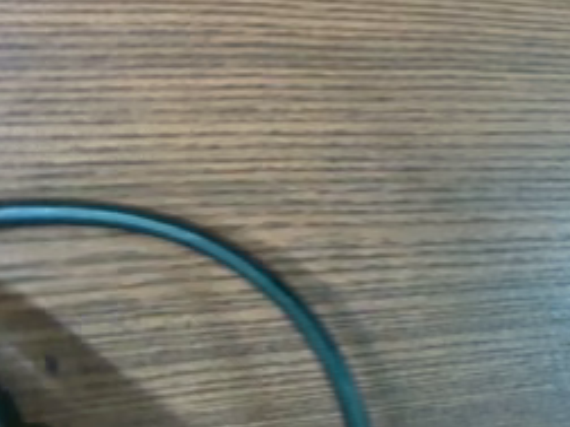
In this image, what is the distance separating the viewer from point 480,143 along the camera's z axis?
19.2 centimetres

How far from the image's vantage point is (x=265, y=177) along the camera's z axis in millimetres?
180

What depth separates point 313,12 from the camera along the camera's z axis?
18.6 centimetres

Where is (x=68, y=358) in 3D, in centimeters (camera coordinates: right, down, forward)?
(-4.7, 3.2, 16.9)

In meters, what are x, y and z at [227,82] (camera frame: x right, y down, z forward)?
(-0.012, -0.030, 0.181)

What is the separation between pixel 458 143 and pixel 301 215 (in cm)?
4.6

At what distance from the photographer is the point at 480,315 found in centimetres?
18.8

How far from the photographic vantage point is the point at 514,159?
19.3cm

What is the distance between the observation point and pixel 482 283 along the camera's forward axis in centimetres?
18.9

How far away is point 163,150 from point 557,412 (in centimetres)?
12.4

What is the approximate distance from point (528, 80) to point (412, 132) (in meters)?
0.04

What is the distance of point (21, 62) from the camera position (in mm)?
173

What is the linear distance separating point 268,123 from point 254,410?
69 millimetres

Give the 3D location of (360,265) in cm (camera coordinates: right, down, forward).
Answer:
(1.9, 1.3, 18.3)

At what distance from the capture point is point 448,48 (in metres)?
0.19

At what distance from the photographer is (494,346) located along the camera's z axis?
188 millimetres

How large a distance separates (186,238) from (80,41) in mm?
49

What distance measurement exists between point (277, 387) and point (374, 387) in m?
0.03
